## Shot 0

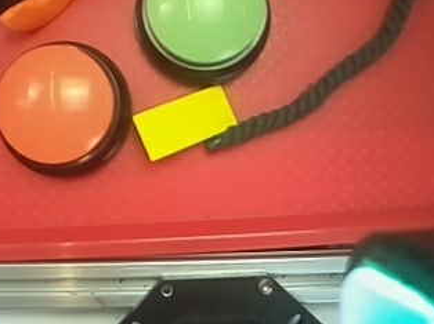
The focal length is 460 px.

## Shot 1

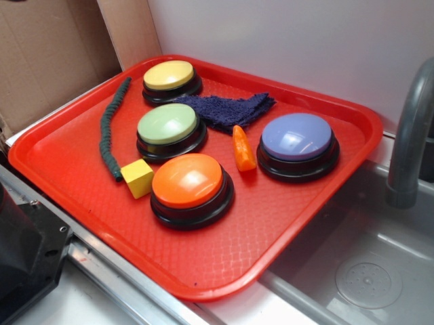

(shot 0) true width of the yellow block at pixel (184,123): 32mm
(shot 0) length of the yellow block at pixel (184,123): 64mm
